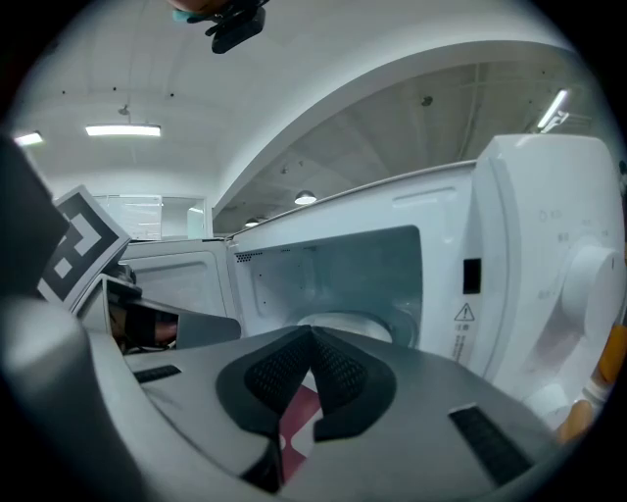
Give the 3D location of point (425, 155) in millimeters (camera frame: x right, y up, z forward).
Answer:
(2566, 2164, 2483)

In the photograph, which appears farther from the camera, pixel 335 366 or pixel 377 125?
pixel 377 125

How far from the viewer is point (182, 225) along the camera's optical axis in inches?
97.53

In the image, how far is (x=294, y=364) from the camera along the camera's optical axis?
0.083m

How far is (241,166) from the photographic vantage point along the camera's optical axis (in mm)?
1787

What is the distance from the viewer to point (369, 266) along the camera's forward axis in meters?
0.358

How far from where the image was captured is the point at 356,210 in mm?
106

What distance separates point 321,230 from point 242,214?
5.330 metres

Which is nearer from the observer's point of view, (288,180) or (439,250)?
(439,250)

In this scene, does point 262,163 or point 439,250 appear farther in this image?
point 262,163

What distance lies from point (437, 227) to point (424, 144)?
12.238 ft

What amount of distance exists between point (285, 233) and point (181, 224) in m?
3.563

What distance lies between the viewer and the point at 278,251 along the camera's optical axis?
342mm

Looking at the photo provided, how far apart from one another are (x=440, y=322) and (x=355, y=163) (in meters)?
3.758

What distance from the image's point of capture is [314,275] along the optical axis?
1.469ft

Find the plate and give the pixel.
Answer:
(343, 326)

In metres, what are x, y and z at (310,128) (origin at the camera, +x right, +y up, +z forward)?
(-0.014, 1.167, 1.170)

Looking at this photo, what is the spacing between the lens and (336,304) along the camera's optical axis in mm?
419
